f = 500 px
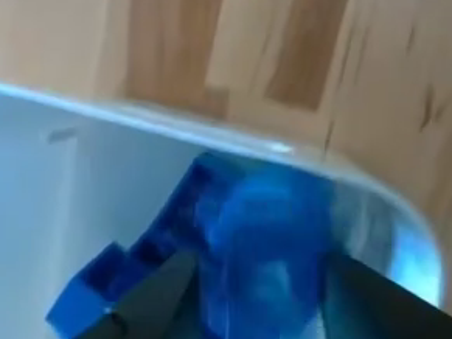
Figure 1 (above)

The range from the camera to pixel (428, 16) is 17.0 centimeters.
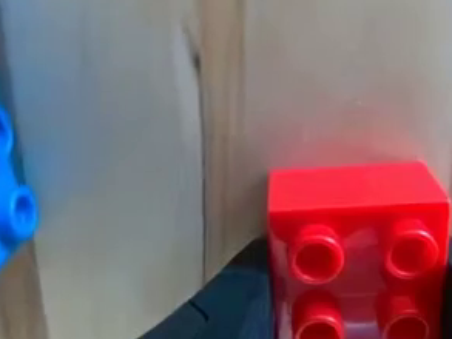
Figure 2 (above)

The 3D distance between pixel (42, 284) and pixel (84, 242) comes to 1.5 centimeters.
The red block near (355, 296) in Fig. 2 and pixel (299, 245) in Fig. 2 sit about 1.5 centimeters from each other.
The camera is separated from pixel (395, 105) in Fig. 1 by 17.7 centimeters.
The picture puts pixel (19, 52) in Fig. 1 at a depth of 20.4 centimeters.
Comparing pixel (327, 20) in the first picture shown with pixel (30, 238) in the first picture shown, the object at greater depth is pixel (30, 238) in the first picture shown.
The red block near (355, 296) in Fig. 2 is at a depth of 8.6 centimeters.
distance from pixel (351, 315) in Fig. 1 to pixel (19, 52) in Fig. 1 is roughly 17.5 centimeters
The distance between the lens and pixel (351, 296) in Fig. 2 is 8.7 centimeters.
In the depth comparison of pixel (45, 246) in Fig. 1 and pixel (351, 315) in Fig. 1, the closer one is pixel (351, 315) in Fig. 1.
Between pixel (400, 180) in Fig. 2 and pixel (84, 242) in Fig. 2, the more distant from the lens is pixel (84, 242) in Fig. 2.
